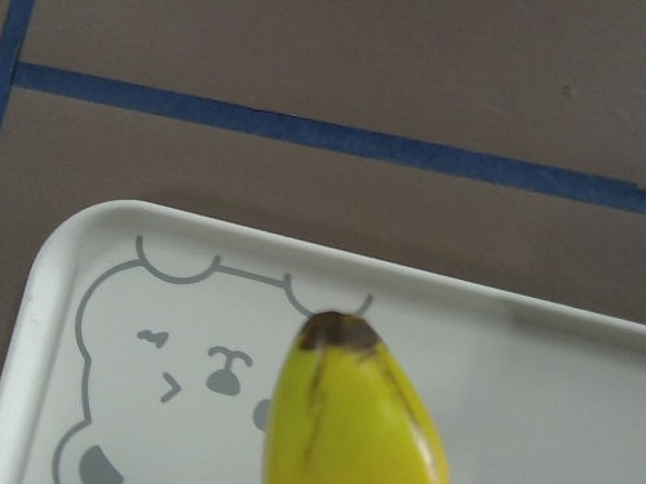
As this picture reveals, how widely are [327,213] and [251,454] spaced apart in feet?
0.285

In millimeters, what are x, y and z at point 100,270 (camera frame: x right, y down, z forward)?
(-80, 10, 211)

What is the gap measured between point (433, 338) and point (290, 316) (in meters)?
0.049

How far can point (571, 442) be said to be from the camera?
0.653 feet

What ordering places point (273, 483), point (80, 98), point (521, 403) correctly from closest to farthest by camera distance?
1. point (273, 483)
2. point (521, 403)
3. point (80, 98)

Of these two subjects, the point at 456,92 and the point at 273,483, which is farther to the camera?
the point at 456,92

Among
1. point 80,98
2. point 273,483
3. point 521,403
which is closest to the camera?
point 273,483

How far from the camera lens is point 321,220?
8.35 inches

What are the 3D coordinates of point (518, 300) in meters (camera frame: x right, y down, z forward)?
(0.064, 0.019, 0.199)

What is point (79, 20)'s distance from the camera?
22.5 cm

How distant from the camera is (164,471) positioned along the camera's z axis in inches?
7.98

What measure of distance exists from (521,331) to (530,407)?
2.5 cm

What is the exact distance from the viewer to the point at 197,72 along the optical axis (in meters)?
0.220

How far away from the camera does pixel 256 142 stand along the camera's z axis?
8.52 inches

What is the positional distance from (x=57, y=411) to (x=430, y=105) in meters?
0.170

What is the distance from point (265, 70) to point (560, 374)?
0.146 m

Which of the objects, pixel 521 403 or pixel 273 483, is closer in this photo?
pixel 273 483

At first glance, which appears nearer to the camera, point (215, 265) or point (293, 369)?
point (293, 369)

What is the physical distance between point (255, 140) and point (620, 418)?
15.4 centimetres

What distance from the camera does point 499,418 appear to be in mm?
201

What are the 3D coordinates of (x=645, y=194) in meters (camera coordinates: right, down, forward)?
(0.109, -0.016, 0.209)

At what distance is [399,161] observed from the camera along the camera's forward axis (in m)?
0.213

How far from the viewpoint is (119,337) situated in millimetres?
208
